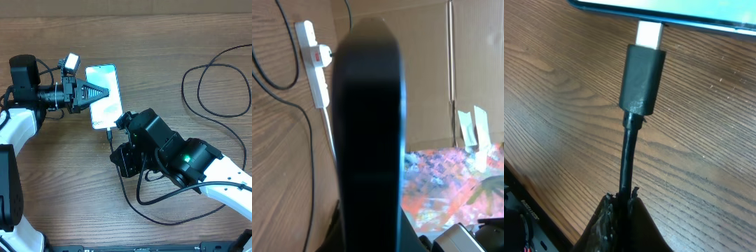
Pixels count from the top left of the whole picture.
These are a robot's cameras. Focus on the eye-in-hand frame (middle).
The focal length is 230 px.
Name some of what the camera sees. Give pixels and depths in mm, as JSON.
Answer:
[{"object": "phone", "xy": [367, 133], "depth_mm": 46}, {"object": "cardboard wall", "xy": [481, 64], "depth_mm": 907}]

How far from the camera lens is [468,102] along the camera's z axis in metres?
0.97

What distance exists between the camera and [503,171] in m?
1.07

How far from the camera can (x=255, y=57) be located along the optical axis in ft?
1.13

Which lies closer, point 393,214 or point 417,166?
point 393,214

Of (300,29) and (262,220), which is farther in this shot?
(300,29)

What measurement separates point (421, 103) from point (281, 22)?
659 mm

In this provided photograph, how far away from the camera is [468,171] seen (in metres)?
1.08

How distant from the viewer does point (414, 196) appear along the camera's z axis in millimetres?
1157

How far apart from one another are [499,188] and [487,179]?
0.265 ft

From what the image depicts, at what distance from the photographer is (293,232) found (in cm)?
40.2

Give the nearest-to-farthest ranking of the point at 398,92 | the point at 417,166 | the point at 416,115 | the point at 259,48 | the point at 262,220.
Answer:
the point at 398,92, the point at 262,220, the point at 259,48, the point at 416,115, the point at 417,166

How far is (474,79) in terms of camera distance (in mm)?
930

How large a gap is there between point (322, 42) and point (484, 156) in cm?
85.0

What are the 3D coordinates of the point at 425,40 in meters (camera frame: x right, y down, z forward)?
(0.185, -0.335, 0.888)

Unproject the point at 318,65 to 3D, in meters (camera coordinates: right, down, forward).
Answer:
(-0.136, -0.138, 0.525)

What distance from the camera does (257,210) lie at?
0.31 m

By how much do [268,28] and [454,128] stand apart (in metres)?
0.83
